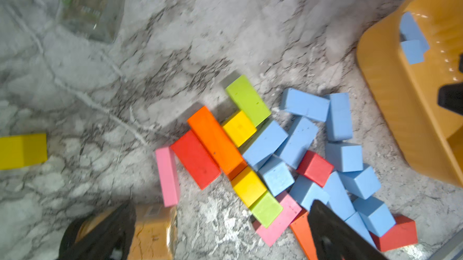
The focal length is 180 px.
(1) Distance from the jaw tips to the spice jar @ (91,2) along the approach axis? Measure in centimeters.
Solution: About 13.7 cm
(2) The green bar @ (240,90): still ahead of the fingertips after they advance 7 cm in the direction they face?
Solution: Yes
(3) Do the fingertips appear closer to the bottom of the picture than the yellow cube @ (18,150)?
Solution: Yes
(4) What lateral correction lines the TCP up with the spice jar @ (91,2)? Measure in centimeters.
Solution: 12.5 cm left
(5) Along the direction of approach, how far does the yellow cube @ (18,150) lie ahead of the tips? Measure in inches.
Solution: About 2.9 in
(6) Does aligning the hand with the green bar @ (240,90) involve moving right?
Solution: Yes
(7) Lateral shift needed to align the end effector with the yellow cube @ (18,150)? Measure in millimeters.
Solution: 196 mm left
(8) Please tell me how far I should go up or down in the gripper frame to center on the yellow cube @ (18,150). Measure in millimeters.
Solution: 24 mm down
